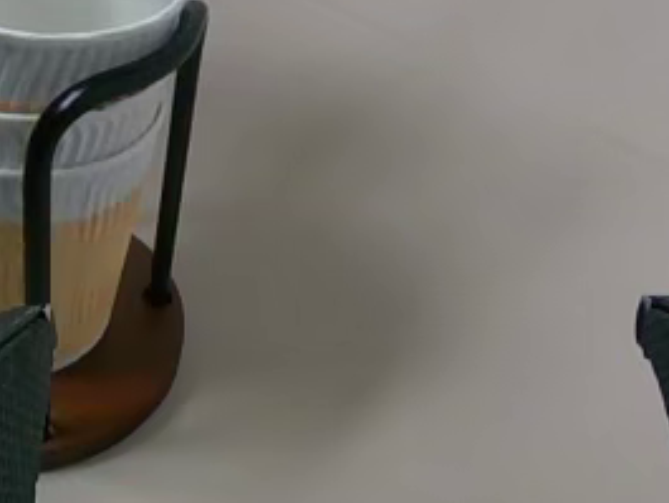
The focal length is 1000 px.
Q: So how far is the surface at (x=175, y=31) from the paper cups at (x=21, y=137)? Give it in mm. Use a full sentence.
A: The actual distance between the surface at (x=175, y=31) and the paper cups at (x=21, y=137) is close to 43 mm.
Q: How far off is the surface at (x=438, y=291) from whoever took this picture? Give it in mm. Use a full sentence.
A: Seen from the camera, the surface at (x=438, y=291) lies at a depth of 355 mm.
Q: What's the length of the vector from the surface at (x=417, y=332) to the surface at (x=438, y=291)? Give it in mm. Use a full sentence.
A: The estimated distance from the surface at (x=438, y=291) to the surface at (x=417, y=332) is 22 mm.
